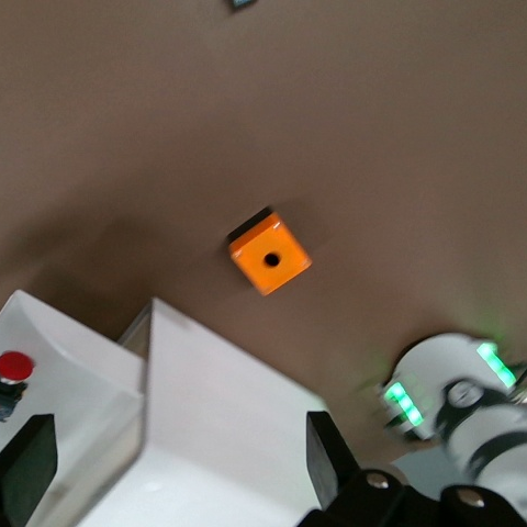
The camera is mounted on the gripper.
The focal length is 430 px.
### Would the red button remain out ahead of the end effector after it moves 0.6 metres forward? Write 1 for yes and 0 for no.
0

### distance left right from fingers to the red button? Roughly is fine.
Left by 0.20 metres.

